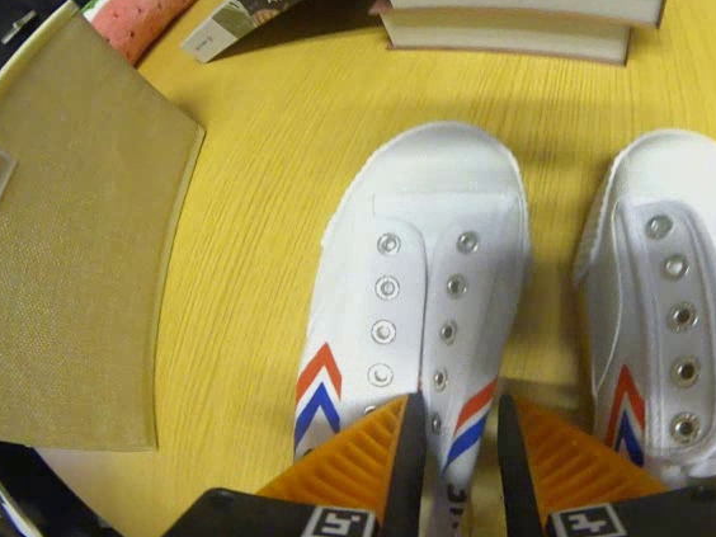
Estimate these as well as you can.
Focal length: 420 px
Between the point at x=177, y=55 and the point at x=302, y=142, which is nearer the lens? Reply in plain English.
=> In the depth comparison of the point at x=302, y=142 and the point at x=177, y=55, the closer one is the point at x=302, y=142.
Between the point at x=232, y=222 and the point at x=210, y=414, which is nearer the lens? Reply in plain English.
=> In the depth comparison of the point at x=210, y=414 and the point at x=232, y=222, the closer one is the point at x=210, y=414.
Between the point at x=191, y=321 and the point at x=569, y=147, which is nearer the lens? Reply in plain English.
=> In the depth comparison of the point at x=569, y=147 and the point at x=191, y=321, the closer one is the point at x=569, y=147.
Quick one: depth of the point at x=419, y=102? (in cm) Reply in plain English.
=> The estimated depth of the point at x=419, y=102 from the camera is 24 cm.
Give me the direct distance from the point at x=191, y=321 to the point at x=569, y=147. (in cm) Reply in plain English.
=> Taking depth into account, the point at x=191, y=321 and the point at x=569, y=147 are 26 cm apart.
Please determine how far apart the point at x=419, y=102 and the point at x=302, y=142 are. (in cm) Reply in plain English.
=> The straight-line distance between the point at x=419, y=102 and the point at x=302, y=142 is 8 cm.
